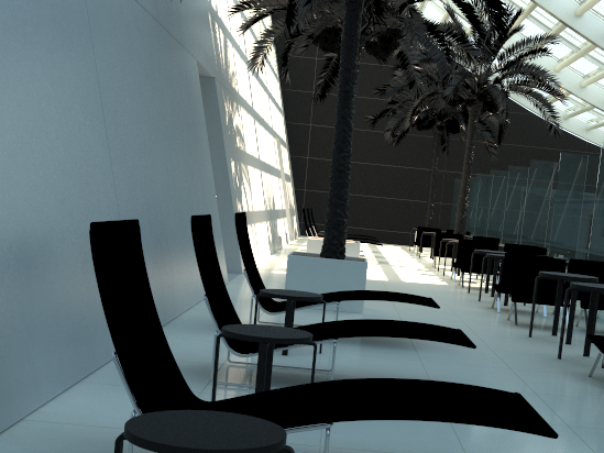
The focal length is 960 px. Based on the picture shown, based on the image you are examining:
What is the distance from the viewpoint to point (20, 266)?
221 inches

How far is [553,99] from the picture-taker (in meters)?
34.0

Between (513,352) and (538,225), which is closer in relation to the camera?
(513,352)

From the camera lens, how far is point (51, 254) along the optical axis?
6.20 meters

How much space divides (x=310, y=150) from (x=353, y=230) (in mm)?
3454

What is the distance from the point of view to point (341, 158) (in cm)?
1243

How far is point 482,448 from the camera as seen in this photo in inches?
214

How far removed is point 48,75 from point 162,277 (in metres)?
3.21

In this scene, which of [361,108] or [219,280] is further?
[361,108]

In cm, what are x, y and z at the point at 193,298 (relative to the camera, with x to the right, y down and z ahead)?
(-125, 84, 1117)

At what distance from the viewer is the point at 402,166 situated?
121 feet

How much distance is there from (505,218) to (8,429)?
63.0ft

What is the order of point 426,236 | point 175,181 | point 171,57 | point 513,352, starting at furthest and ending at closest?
1. point 426,236
2. point 171,57
3. point 175,181
4. point 513,352

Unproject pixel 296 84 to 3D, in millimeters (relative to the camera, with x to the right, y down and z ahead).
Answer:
(-174, -5323, 37089)

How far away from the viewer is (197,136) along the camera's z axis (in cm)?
1338

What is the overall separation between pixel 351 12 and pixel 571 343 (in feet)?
16.3

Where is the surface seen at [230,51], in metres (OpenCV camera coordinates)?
(-1.39, -3.44, 19.61)

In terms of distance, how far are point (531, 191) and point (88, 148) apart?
46.7 ft

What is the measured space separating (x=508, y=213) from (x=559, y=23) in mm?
6942

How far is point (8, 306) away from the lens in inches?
209

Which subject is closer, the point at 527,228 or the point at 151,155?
the point at 151,155

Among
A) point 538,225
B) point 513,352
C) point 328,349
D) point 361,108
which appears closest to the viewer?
point 328,349

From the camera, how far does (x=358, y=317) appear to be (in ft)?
37.8
